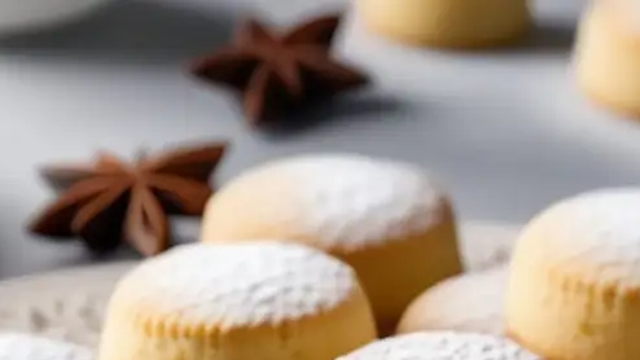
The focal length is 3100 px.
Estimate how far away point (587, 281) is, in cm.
51.3
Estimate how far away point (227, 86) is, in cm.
75.7
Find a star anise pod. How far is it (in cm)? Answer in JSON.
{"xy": [127, 198], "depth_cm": 66.3}
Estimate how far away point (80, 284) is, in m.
0.589
